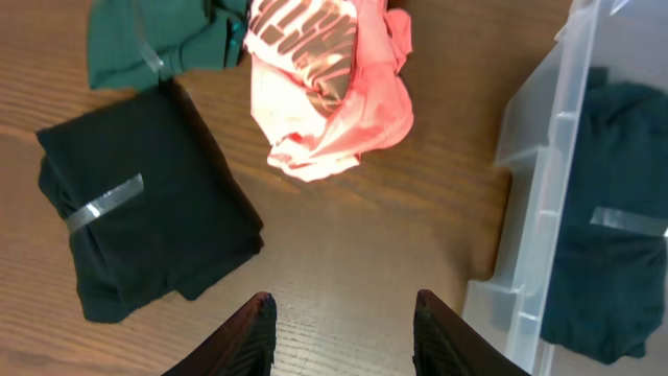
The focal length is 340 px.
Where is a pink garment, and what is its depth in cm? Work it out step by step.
Location: (320, 142)
Edges: (251, 91), (405, 89)
Span in pixels = √((405 - 251)² + (91 - 89)²) = 154 px
Physical span ≈ 12.8 cm
Distance = focal length · physical span / span in pixels = 340 · 12.8 / 154 = 28.3 cm
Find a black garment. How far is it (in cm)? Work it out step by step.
Location: (165, 244)
Edges: (115, 104), (180, 291)
Span in pixels = √((180 - 115)² + (291 - 104)²) = 198 px
Physical span ≈ 16.6 cm
Distance = focal length · physical span / span in pixels = 340 · 16.6 / 198 = 28.5 cm
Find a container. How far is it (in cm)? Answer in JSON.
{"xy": [613, 34], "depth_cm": 30.0}
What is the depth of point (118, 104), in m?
0.285
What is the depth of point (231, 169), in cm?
31.3
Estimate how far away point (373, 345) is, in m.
0.290
